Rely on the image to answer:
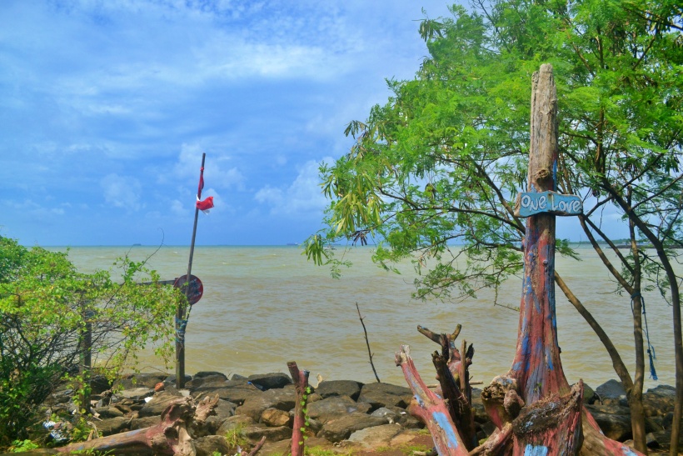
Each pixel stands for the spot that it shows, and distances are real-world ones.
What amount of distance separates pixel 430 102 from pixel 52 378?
5787 millimetres

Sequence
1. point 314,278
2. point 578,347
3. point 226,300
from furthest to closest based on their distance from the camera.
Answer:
point 314,278 → point 226,300 → point 578,347

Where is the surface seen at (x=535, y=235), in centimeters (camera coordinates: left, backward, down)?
(-168, -485, 6)

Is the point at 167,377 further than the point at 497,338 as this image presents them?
No

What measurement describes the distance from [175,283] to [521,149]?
5695 mm

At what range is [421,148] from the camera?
7043 millimetres

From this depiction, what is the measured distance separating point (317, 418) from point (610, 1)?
690 centimetres

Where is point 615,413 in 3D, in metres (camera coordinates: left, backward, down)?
(-4.22, -8.61, 2.84)

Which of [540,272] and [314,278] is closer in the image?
[540,272]

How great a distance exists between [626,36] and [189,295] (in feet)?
25.0

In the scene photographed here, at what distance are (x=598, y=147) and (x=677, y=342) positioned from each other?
260 cm

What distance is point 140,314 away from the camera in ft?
22.4

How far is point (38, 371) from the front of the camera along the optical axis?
249 inches

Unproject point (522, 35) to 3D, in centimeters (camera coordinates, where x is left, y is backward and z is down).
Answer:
(-272, -840, -289)

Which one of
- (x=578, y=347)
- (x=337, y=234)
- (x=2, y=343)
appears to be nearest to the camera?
(x=2, y=343)

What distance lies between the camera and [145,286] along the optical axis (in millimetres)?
7160

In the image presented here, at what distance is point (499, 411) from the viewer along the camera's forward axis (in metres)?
4.99

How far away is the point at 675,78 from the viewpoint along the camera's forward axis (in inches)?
226

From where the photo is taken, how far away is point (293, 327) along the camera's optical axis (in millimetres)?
20922

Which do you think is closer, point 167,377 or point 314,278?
point 167,377

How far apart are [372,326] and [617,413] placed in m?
13.6

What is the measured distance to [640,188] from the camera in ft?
25.0

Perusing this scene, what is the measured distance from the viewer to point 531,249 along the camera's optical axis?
4.86m
